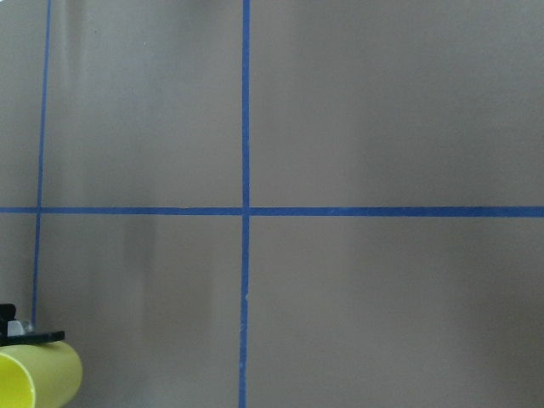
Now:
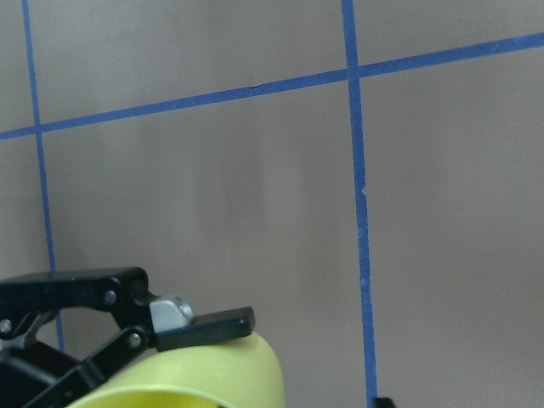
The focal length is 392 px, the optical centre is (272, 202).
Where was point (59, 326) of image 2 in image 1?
hidden
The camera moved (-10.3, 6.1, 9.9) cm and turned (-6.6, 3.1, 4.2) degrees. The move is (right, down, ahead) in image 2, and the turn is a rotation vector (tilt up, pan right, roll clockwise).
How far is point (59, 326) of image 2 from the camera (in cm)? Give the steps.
In image 1: hidden, so can't triangulate
Depth by eye ≈ 48.6 cm
